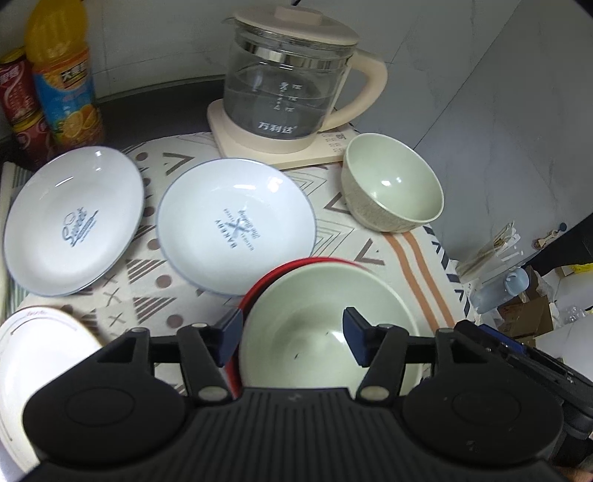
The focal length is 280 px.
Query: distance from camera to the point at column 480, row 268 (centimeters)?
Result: approx. 62.4 cm
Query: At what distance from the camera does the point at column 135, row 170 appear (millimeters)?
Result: approx. 269 mm
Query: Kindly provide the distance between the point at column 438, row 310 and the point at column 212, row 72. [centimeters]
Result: approx. 49.9 cm
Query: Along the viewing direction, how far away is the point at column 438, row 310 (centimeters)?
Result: approx. 33.4 cm
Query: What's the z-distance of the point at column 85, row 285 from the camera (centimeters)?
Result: approx. 20.4 cm
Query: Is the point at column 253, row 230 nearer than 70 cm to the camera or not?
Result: yes
